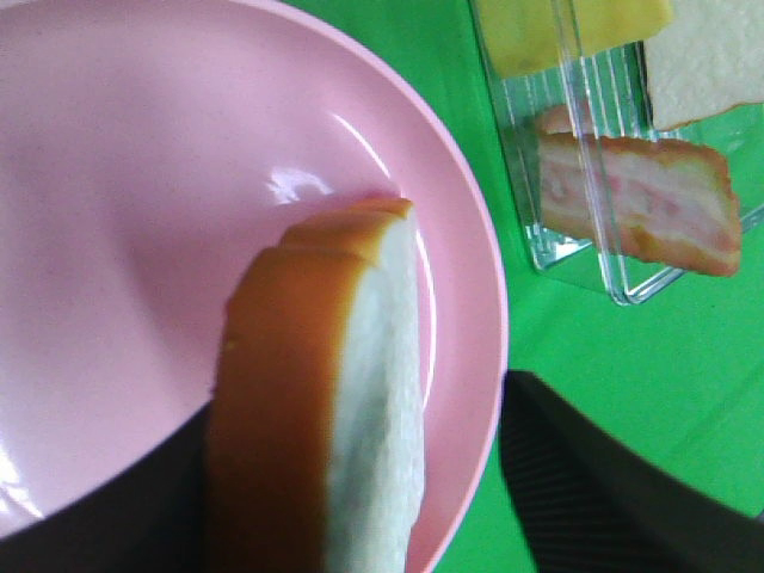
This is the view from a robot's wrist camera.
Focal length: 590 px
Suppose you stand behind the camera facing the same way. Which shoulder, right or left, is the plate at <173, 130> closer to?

left

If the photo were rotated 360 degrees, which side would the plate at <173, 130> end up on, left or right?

left

